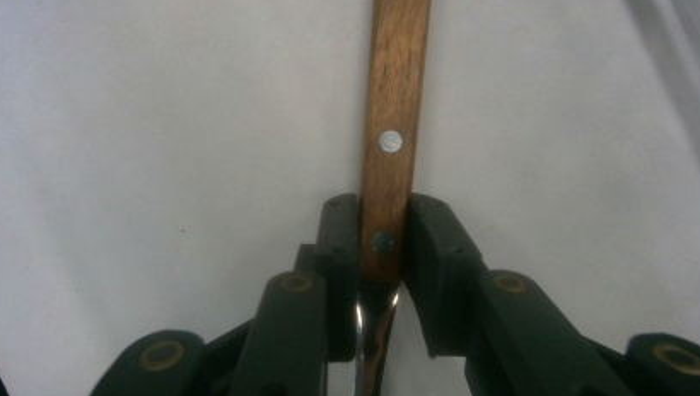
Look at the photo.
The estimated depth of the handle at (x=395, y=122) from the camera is 9.9 cm.
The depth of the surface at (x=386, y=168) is 8.2 cm.
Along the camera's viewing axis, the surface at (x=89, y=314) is 11.3 cm out.
